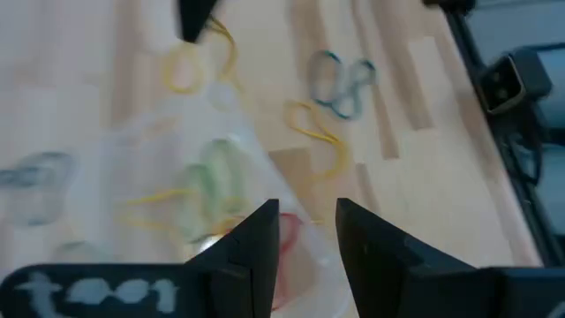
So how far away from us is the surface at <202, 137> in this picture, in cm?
30.0

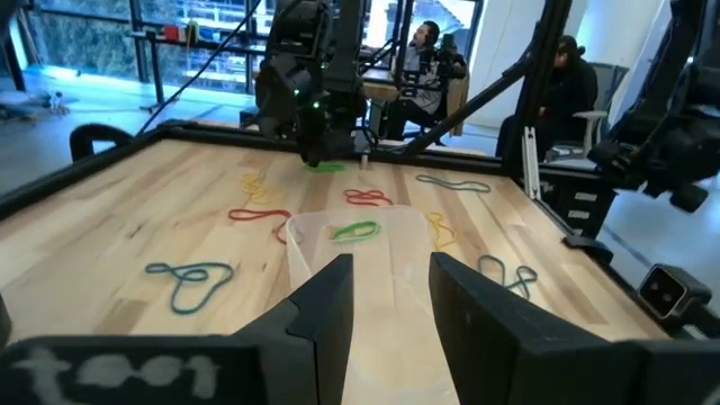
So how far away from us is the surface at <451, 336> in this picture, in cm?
8.8

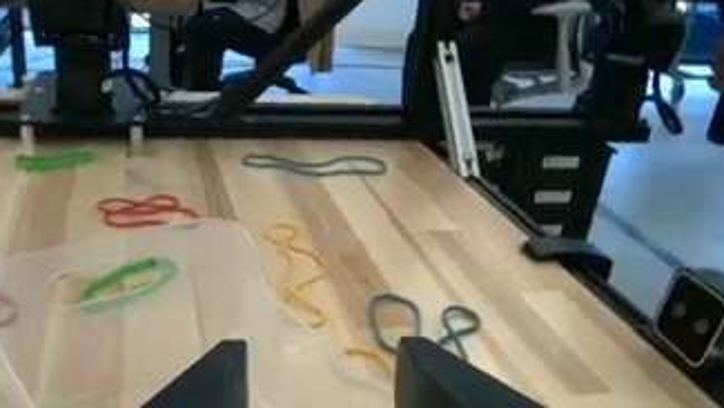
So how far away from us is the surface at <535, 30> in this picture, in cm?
265.3

